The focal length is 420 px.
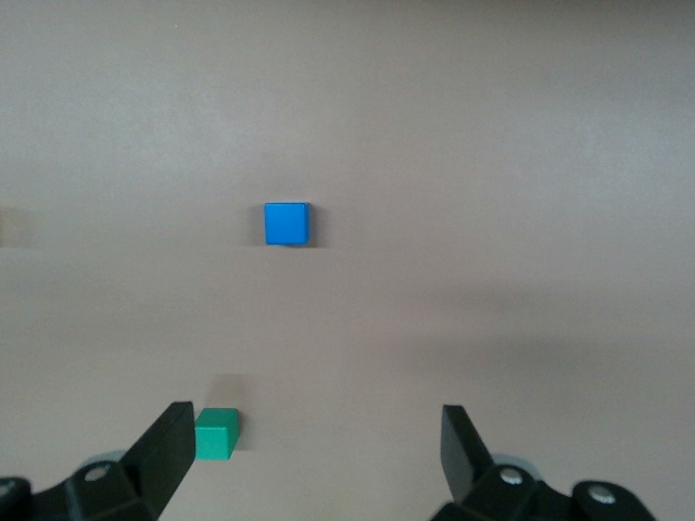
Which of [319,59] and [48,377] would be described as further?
[48,377]

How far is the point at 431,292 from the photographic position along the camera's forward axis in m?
0.569

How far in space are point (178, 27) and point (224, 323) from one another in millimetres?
381

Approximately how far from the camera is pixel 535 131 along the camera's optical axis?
0.534 m

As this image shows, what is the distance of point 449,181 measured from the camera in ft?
1.787

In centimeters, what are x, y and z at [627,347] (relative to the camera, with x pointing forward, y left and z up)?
(58.3, -38.8, -12.0)

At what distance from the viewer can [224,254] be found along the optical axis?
560 mm

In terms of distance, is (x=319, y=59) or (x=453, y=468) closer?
(x=453, y=468)

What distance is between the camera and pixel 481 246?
0.559m

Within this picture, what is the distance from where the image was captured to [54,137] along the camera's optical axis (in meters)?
0.533

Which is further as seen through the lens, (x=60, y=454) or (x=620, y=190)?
(x=60, y=454)

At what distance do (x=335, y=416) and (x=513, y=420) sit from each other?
25.7 cm

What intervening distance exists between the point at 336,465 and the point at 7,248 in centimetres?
54.4

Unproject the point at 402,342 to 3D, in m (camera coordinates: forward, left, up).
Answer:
(0.581, -0.072, -0.111)

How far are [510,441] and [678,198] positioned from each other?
0.402 metres

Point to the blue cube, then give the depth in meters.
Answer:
(286, 224), 0.506 meters

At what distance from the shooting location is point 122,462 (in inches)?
4.41

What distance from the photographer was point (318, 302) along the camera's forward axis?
0.571 meters
